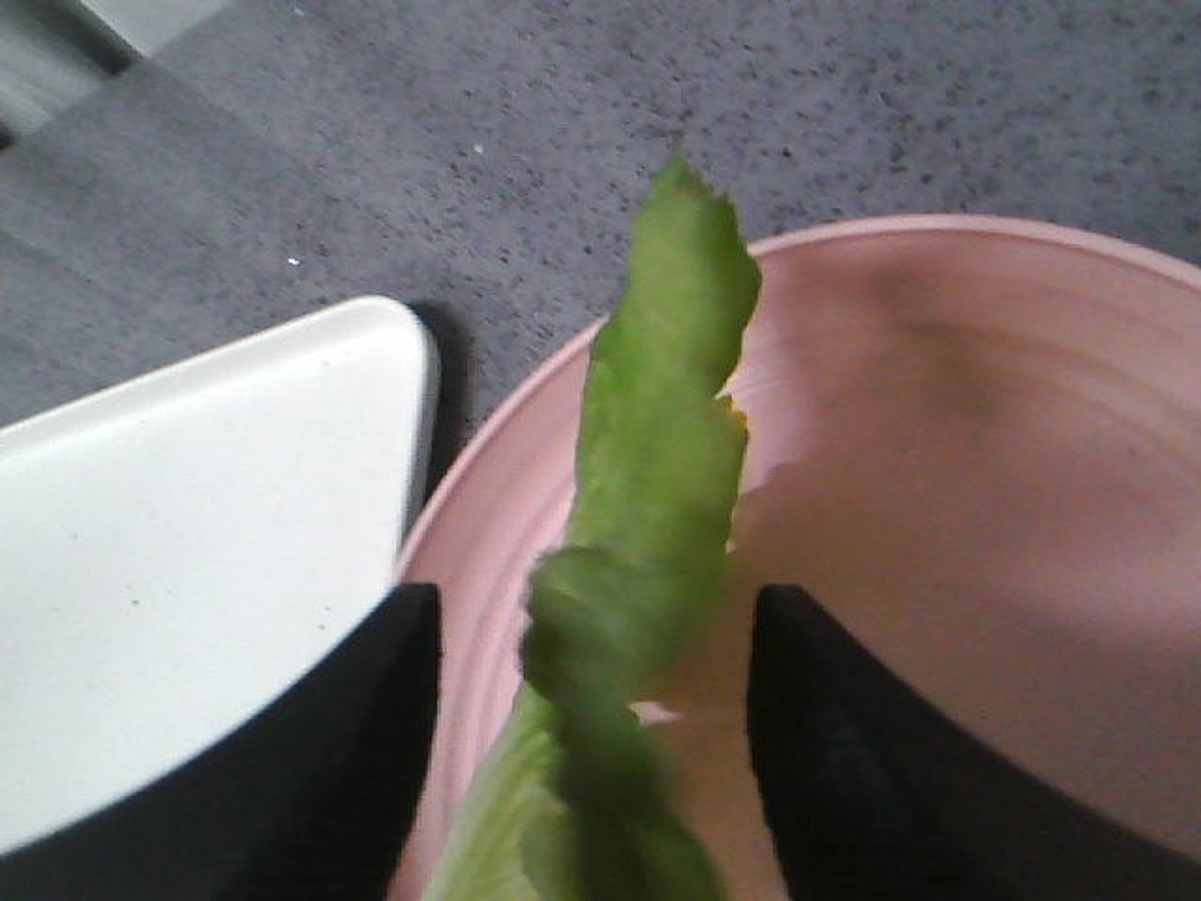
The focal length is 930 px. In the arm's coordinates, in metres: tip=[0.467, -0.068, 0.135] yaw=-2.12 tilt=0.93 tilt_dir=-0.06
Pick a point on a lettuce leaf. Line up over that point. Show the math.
Lettuce leaf: at (565, 817)
Where the gripper would land: (601, 653)
Gap right in the picture: about -0.003 m
Gap up in the picture: about -0.020 m
Picture right, in the arm's axes = (cos(yaw), sin(yaw)) = (cos(-2.12), sin(-2.12)) = (-0.522, -0.853)
Picture up, in the arm's axes = (-sin(yaw), cos(yaw)) = (0.853, -0.522)
Move = gap right * picture right + gap up * picture up = -0.003 * (-0.522, -0.853) + (-0.020) * (0.853, -0.522) = (-0.015, 0.013) m
Goal = tip + move = (0.467, -0.068) + (-0.015, 0.013) = (0.452, -0.055) m
Distance to move = sqrt((-0.015)^2 + 0.013^2) = 0.01985 m
Already lined up (within 0.02 m)? 0.01985 < 0.02, so yes
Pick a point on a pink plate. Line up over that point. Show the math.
Pink plate: at (969, 389)
Where the gripper would land: (601, 653)
Gap right in the picture: about 0.042 m
Gap up in the picture: about 0.056 m
Picture right, in the arm's axes = (cos(yaw), sin(yaw)) = (cos(-2.12), sin(-2.12)) = (-0.522, -0.853)
Picture up, in the arm's axes = (-sin(yaw), cos(yaw)) = (0.853, -0.522)
Move = gap right * picture right + gap up * picture up = 0.042 * (-0.522, -0.853) + 0.056 * (0.853, -0.522) = (0.026, -0.065) m
Goal = tip + move = (0.467, -0.068) + (0.026, -0.065) = (0.493, -0.133) m
Distance to move = sqrt(0.026^2 + (-0.065)^2) = 0.070 m
Already lined up (within 0.02 m)? 0.070 >= 0.02, so no
